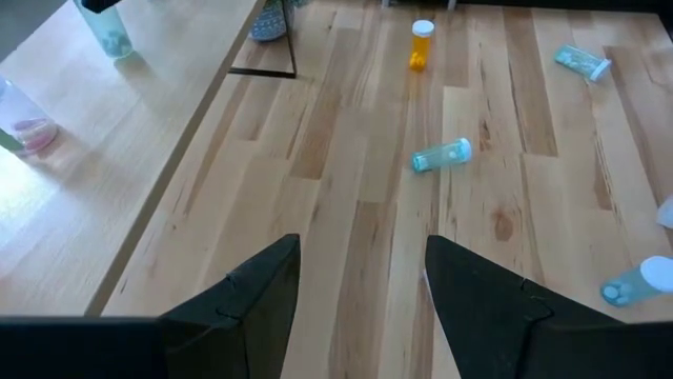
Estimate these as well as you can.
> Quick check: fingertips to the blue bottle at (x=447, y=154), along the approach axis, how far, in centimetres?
Approximately 27.7cm.
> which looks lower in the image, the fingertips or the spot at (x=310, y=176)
In the image, the fingertips appear lower than the spot at (x=310, y=176).
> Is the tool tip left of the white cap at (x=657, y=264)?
yes
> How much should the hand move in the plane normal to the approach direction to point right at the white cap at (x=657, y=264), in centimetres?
Move 23.5cm to the right and 8.6cm down.
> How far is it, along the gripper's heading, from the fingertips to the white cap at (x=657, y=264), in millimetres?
129mm more.
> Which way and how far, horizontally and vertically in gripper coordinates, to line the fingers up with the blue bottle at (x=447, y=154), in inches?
Move 4.4in to the right and 1.4in down.
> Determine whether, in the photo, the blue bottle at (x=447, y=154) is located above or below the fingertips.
The blue bottle at (x=447, y=154) appears above the fingertips in the photo.
